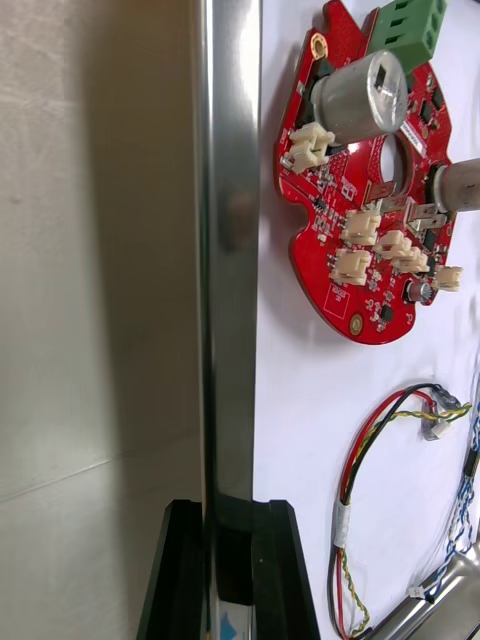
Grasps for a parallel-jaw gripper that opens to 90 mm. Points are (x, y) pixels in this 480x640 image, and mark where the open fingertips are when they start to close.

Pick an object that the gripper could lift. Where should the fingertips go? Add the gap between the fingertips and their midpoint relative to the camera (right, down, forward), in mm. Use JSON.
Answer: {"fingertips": [[386, 290], [412, 218]], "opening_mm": 31, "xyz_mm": [65, -25, 152]}

